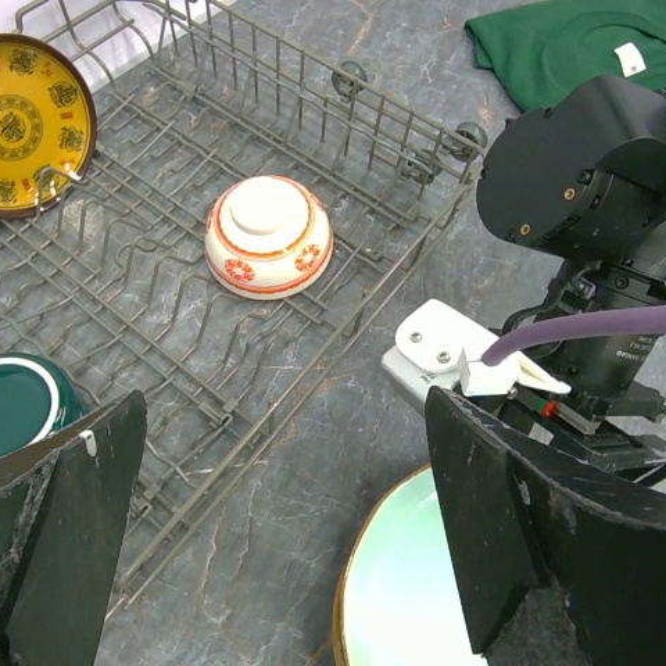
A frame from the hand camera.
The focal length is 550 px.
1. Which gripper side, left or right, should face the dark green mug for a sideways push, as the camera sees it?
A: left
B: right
A: left
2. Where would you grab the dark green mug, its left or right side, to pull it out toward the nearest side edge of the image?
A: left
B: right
A: left
